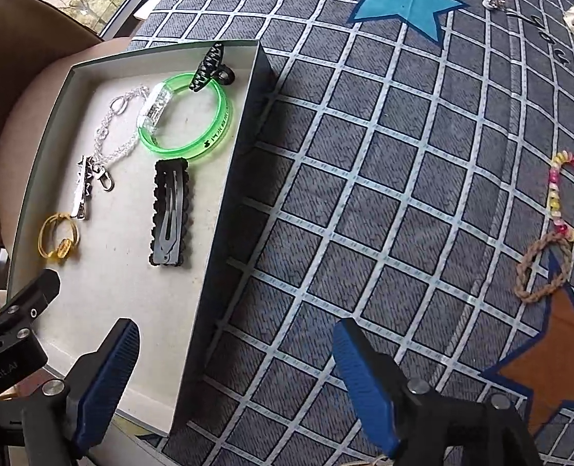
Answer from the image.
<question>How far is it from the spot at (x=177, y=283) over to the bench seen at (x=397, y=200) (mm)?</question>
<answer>166 mm</answer>
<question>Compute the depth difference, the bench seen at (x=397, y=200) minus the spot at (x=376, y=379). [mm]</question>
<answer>123 mm</answer>
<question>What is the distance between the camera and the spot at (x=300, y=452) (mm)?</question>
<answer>188 mm</answer>
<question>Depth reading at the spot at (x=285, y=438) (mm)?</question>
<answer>192 mm</answer>
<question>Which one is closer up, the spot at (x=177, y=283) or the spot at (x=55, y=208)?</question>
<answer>the spot at (x=177, y=283)</answer>
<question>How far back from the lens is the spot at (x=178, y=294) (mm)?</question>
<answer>217 mm</answer>
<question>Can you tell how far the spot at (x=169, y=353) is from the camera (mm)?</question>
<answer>212 mm</answer>
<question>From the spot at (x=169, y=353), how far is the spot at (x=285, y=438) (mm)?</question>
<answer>107 mm</answer>
